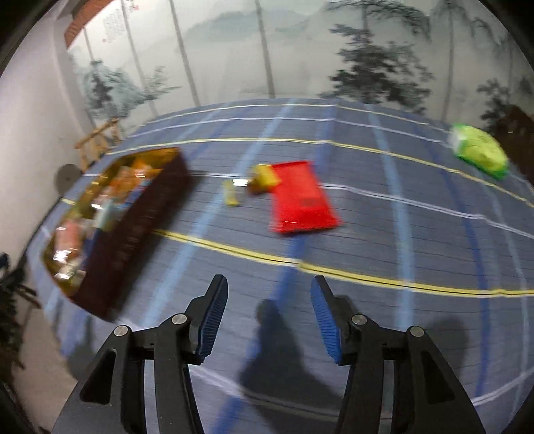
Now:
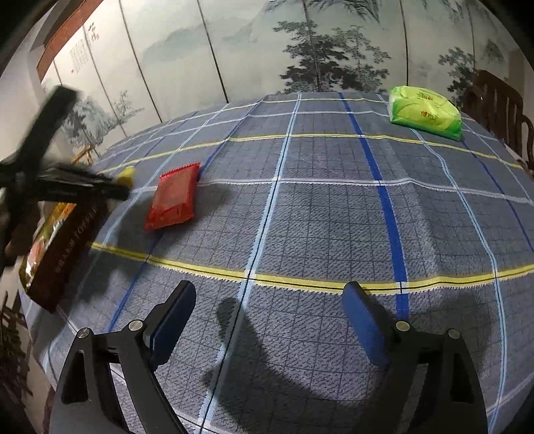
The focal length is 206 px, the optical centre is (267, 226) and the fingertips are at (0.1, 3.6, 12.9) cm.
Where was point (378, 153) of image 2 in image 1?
[456, 187]
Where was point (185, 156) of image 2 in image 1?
[279, 149]
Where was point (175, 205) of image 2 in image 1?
[315, 208]
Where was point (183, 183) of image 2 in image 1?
[306, 182]
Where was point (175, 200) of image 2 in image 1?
[311, 202]
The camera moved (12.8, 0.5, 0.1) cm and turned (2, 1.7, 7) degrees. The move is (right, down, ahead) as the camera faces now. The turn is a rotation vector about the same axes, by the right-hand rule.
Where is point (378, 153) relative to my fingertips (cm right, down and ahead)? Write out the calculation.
In image 1: (456, 187)
Lens distortion: too large to triangulate
Depth: about 20.9 cm
Right of the camera: about 13.2 cm
Down from the camera: about -8.7 cm
Offset = (right, down, depth) - fingertips = (13.2, -8.7, 20.9) - (0.1, 3.6, 12.9) = (13.1, -12.3, 8.0) cm
Is that point where the fingertips would close? no
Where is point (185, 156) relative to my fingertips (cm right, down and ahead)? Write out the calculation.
In image 1: (279, 149)
Lens distortion: too large to triangulate
Depth: about 30.4 cm
Right of the camera: about -13.5 cm
Down from the camera: about -11.4 cm
Offset = (right, down, depth) - fingertips = (-13.5, -11.4, 30.4) - (0.1, 3.6, 12.9) = (-13.6, -15.0, 17.5) cm
Is that point where the fingertips would close? no
